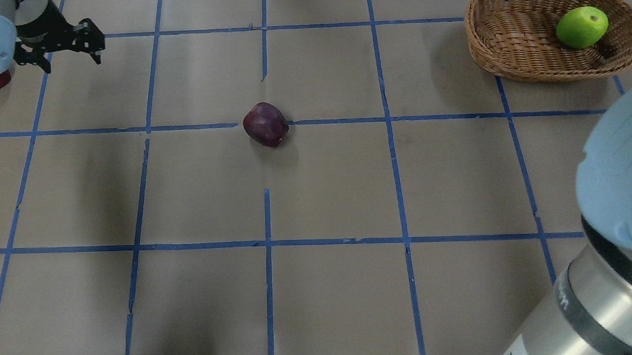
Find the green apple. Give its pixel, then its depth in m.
(585, 26), 0.844 m
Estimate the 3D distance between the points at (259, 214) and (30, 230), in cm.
43.4
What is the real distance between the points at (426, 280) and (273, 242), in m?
0.270
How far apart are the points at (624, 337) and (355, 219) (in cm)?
49.6
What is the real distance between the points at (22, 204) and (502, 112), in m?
0.962
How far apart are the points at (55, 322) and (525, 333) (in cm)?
70.3
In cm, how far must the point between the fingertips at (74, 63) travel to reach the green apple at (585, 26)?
97.5
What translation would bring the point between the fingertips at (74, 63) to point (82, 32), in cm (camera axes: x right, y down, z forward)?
4.9, -3.9, -8.5
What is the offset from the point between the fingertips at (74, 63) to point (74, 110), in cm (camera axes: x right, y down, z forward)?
-5.4, 7.9, 12.9
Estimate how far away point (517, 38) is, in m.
0.910
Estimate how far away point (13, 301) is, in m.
0.769
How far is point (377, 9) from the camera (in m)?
0.986
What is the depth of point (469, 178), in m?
0.813
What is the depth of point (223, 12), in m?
1.006
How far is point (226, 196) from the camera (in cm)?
82.6
